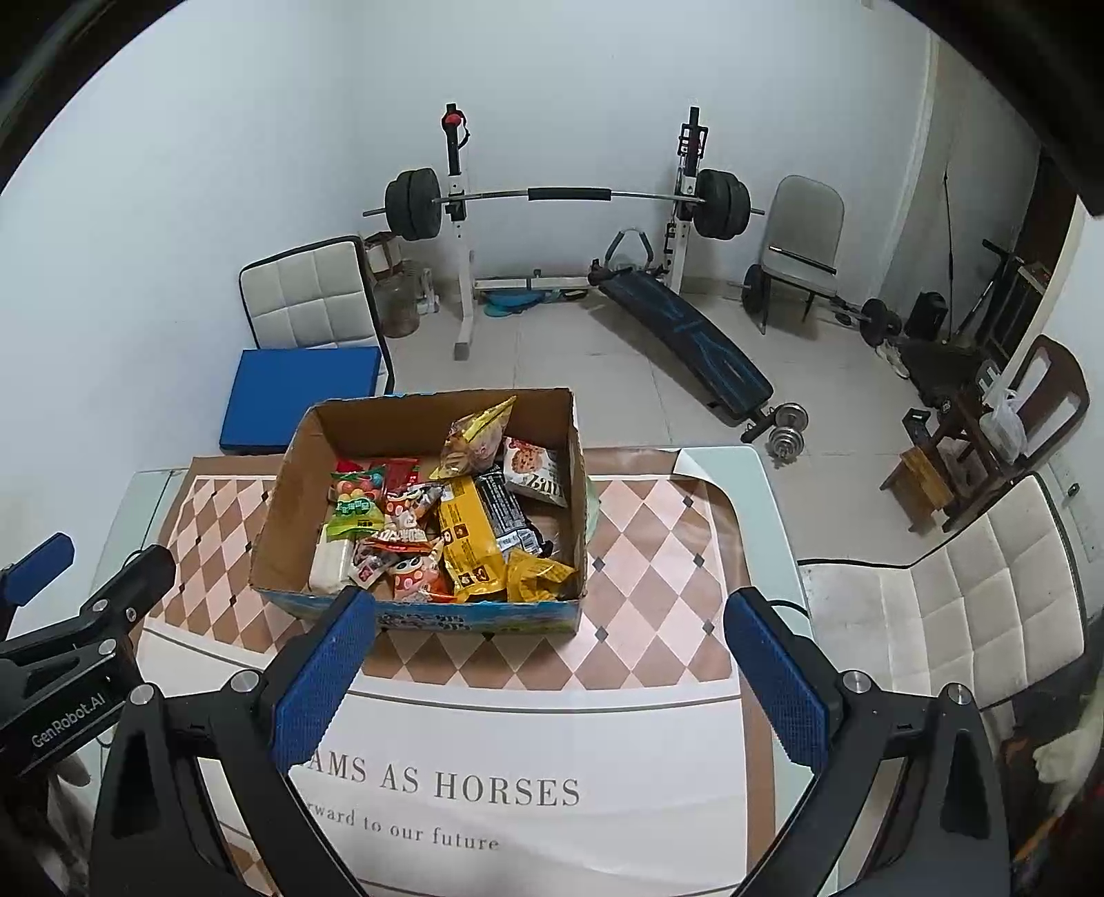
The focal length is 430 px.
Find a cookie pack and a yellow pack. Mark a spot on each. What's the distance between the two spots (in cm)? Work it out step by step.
Cookie pack: at (535, 472), depth ≈ 47.2 cm
Yellow pack: at (468, 541), depth ≈ 42.6 cm
Difference across the image ≈ 9.6 cm
Depth difference = 47.2 − 42.6 = 4.6 cm
Distance = √(difference across the image² + depth difference²) = √(9.6² + 4.6²) = 10.6 cm
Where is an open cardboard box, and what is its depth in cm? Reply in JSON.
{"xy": [290, 483], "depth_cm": 42.0}
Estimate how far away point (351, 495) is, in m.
0.445
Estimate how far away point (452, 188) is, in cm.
136.2
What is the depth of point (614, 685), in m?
0.365
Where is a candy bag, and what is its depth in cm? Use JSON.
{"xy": [355, 499], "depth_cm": 43.7}
